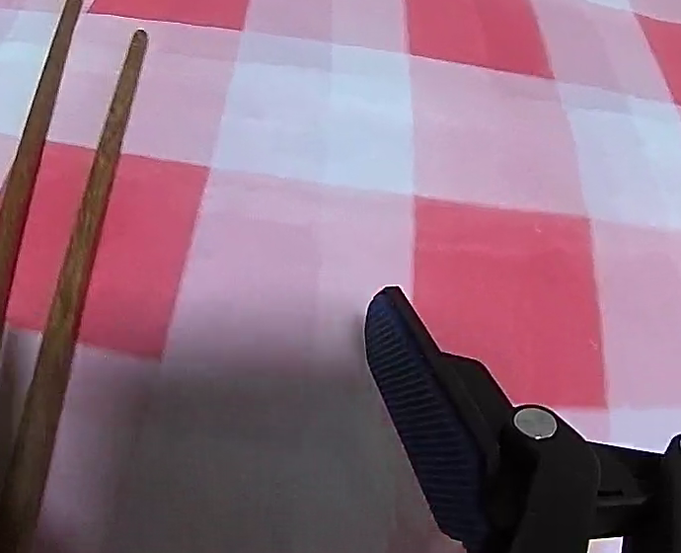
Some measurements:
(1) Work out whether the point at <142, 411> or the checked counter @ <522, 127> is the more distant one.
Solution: checked counter @ <522, 127>
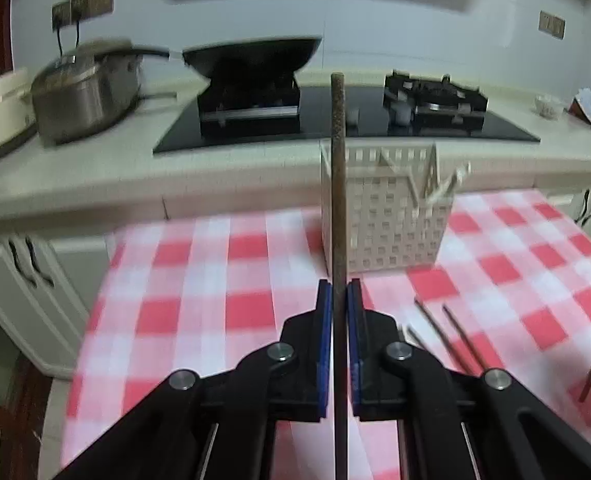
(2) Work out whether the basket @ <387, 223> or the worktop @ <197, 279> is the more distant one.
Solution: worktop
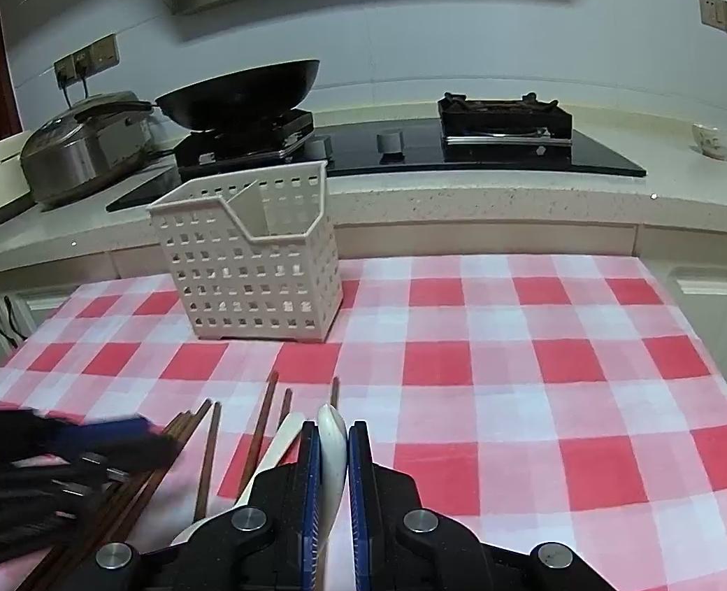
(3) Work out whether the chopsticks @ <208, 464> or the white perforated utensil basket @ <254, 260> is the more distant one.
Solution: white perforated utensil basket
